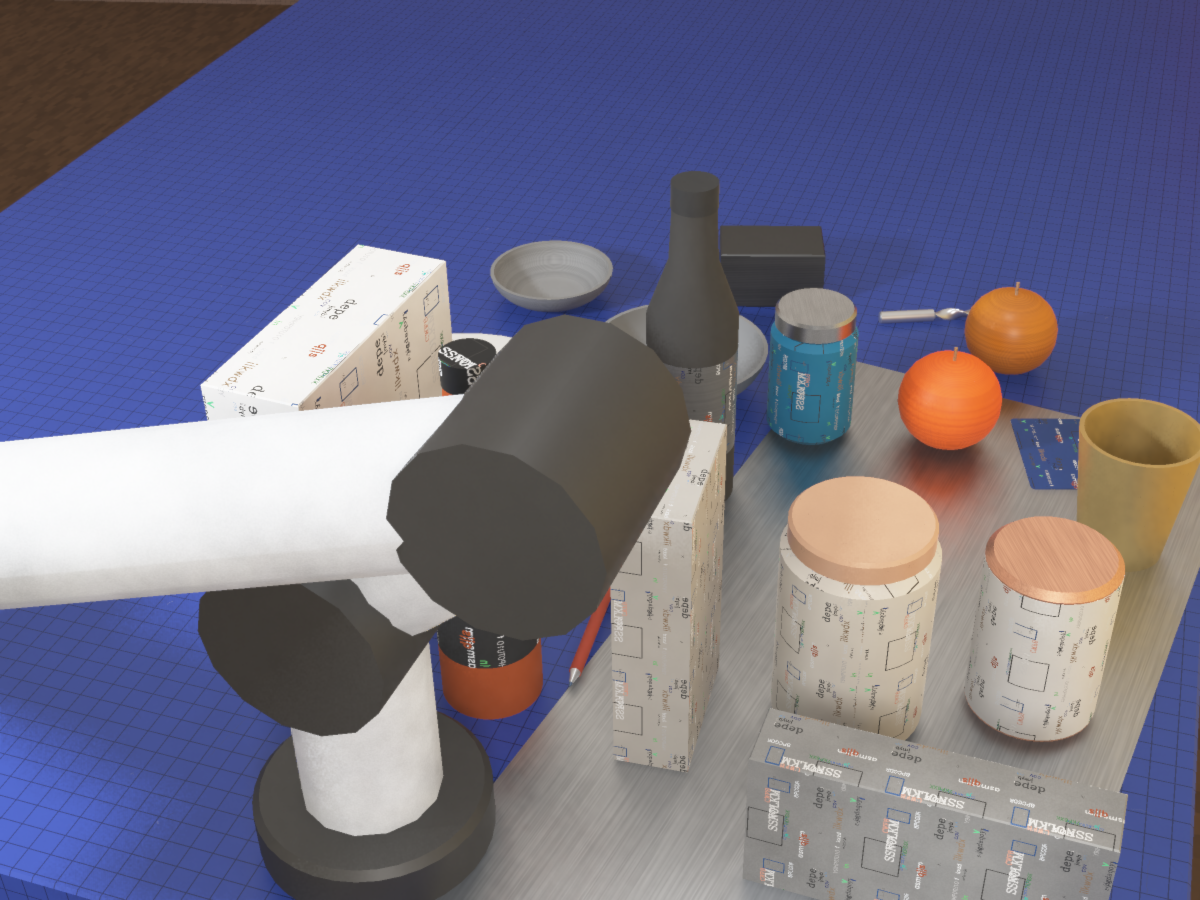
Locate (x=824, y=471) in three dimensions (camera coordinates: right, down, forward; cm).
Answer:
(15.7, 1.5, 111.5)

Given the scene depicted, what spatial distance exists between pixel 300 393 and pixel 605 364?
0.776 feet

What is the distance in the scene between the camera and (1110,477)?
0.98 meters

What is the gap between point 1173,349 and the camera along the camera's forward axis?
124.1 centimetres

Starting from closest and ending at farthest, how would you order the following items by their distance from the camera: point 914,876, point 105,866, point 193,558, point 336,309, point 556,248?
point 193,558
point 914,876
point 105,866
point 336,309
point 556,248

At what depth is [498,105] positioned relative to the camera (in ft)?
5.44

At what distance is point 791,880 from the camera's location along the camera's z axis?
81.0 centimetres

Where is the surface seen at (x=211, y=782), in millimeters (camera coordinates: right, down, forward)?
(-217, 186, 887)

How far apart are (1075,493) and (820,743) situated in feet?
1.30

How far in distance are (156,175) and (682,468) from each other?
35.34 inches

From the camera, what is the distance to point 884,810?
2.491 ft

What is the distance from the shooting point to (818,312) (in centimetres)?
109.8

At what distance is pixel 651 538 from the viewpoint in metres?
0.80

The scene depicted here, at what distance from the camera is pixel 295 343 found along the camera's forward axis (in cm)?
87.8

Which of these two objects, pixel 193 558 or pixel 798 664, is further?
pixel 798 664

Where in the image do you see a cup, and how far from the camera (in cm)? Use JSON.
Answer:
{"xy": [1131, 488], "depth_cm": 97.3}

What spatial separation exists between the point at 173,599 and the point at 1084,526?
561mm

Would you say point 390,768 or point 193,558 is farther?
point 390,768

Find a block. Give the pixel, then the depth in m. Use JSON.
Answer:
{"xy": [771, 261], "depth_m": 1.281}
